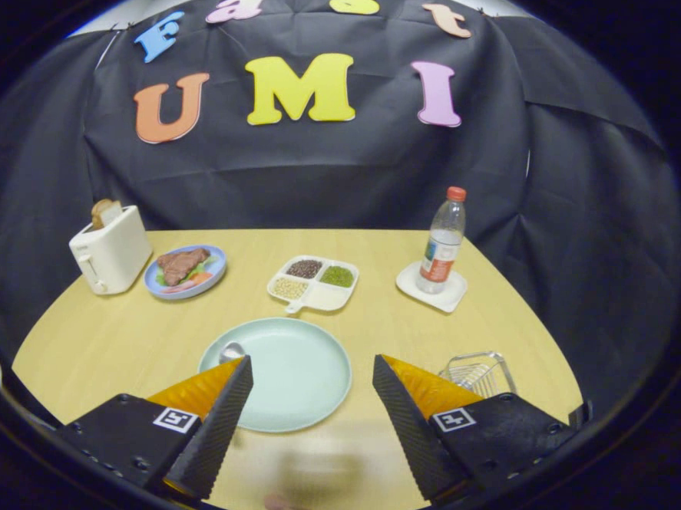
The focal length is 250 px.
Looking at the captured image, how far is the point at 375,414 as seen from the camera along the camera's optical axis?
0.777ft

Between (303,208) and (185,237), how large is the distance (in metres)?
0.421

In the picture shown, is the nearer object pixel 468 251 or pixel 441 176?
pixel 468 251

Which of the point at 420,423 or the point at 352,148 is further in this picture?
the point at 352,148

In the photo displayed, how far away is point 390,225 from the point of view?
910 mm

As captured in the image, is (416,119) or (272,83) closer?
(272,83)

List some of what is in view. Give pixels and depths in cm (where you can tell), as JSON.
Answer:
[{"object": "pale green plate", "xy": [298, 366], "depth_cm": 30.2}, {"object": "white toaster", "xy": [110, 251], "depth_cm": 34.1}, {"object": "wire cutlery holder", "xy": [479, 372]}, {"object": "water bottle", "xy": [442, 241]}]

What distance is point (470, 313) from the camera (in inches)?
16.18

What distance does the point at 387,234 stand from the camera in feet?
2.422

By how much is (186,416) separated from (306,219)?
849mm

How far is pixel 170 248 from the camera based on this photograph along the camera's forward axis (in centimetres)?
58.9

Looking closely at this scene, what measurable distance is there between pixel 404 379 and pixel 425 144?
87.4 centimetres

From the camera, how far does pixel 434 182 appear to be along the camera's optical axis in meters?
0.831

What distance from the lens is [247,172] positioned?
76.4 centimetres

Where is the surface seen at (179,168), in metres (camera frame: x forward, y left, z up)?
(0.698, 0.573, 0.362)

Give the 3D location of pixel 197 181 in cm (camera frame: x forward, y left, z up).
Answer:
(74.2, 50.6, 30.6)

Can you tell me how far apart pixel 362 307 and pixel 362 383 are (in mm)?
173

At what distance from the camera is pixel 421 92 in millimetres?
644
